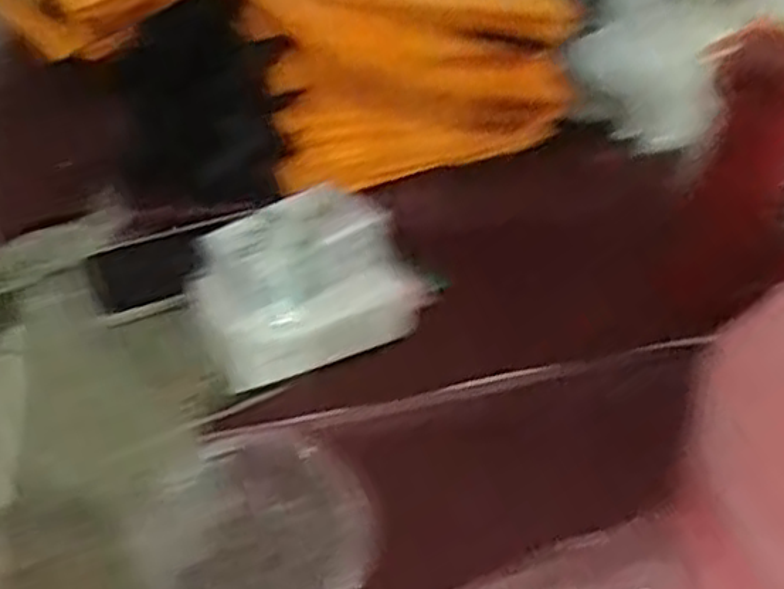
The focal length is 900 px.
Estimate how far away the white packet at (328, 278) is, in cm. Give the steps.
Endpoints: (213, 362), (431, 279)
Real span ≈ 17.0 cm
Apparent span = √((431 − 213)² + (362 − 279)²) = 233 px
Distance = focal length × real span ÷ apparent span = 900 × 17.0 ÷ 233 = 65.7 cm
